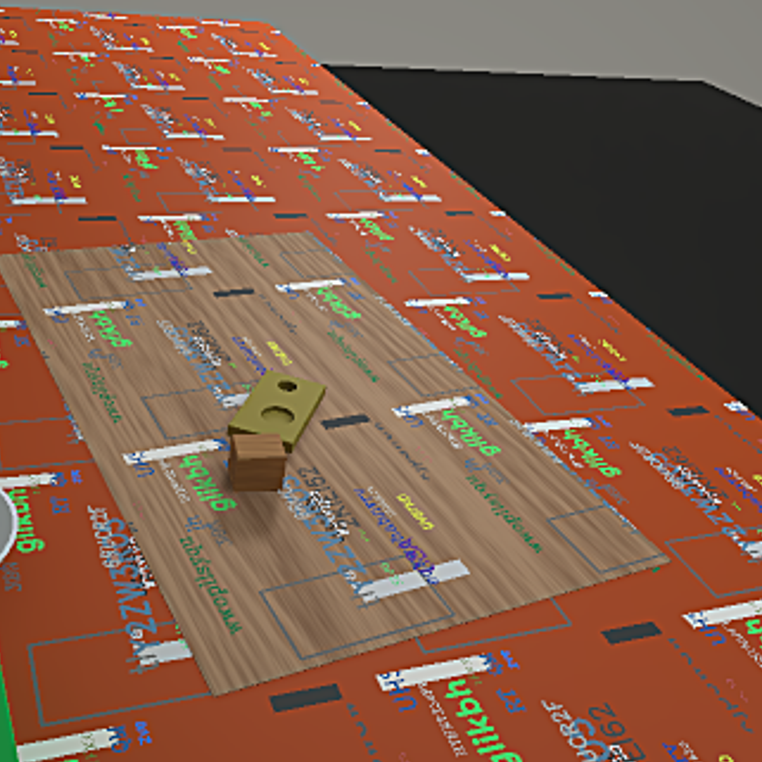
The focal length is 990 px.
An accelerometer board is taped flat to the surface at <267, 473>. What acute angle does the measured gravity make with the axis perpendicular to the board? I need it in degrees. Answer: 90°
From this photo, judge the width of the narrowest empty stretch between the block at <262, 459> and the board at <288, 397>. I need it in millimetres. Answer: 22 mm
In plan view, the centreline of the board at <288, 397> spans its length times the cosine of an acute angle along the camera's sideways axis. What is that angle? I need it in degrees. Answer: 77°
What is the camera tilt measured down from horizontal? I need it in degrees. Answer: 30°
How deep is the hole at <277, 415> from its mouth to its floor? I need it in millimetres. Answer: 5 mm
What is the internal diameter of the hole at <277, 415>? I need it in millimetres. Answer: 26 mm
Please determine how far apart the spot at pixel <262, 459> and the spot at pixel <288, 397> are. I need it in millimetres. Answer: 118 mm
